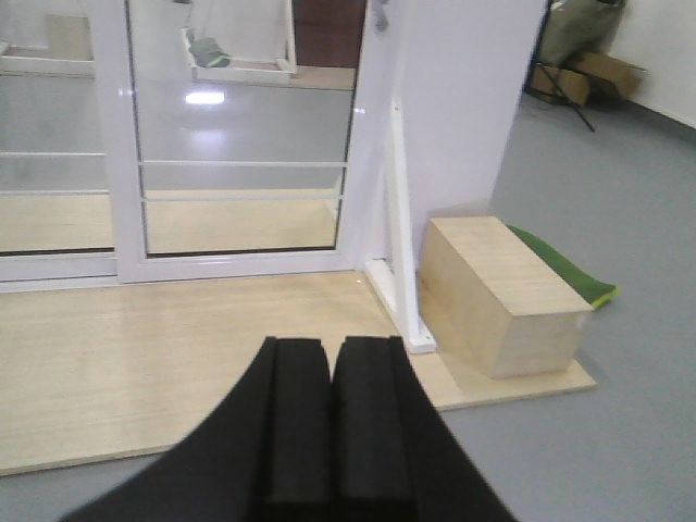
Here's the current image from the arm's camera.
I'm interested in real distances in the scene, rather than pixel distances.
Query: What's the length of the vector from pixel (671,360) to pixel (134,245)?
Result: 1.55 m
Query: What's the length of the vector from pixel (319,431) to pixel (281,29)?
Result: 1.39 m
Query: What's the length of the vector from pixel (477,209) to pixel (604,232)?
Result: 0.77 m
Query: Is pixel (281,29) nearer than 2.3 m to the camera or not?
Result: yes
Query: Less than 0.71 m between the lens and pixel (134,245)?
Result: no
Query: Tell me how far into the scene pixel (477,209) sits, measured from the camera.
Result: 1.77 m
Query: Which one is farther, camera-wise: pixel (319,431) or pixel (671,360)?
Result: pixel (671,360)
